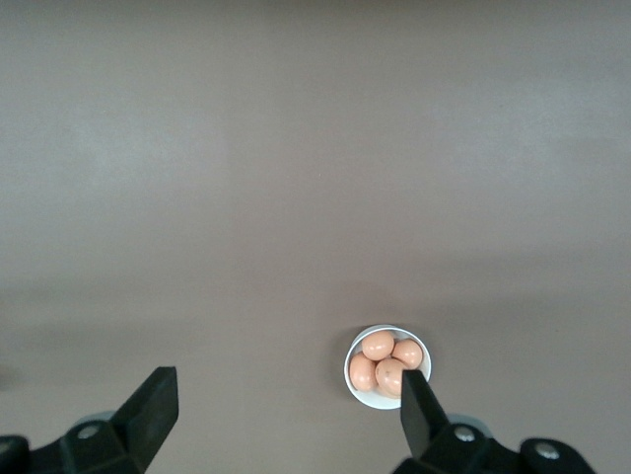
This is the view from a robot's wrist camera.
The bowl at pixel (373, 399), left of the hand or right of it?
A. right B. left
A. right
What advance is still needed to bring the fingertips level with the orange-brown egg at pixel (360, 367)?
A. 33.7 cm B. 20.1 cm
A. 33.7 cm
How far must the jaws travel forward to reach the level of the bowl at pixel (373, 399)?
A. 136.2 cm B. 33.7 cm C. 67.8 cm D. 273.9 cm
B. 33.7 cm
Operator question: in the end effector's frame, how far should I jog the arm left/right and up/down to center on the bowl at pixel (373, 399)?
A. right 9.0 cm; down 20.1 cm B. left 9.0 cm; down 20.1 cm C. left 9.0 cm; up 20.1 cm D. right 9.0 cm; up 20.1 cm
A. right 9.0 cm; down 20.1 cm
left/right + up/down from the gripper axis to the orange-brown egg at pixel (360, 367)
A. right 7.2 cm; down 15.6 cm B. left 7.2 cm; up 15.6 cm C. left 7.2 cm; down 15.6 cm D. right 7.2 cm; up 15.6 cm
A. right 7.2 cm; down 15.6 cm
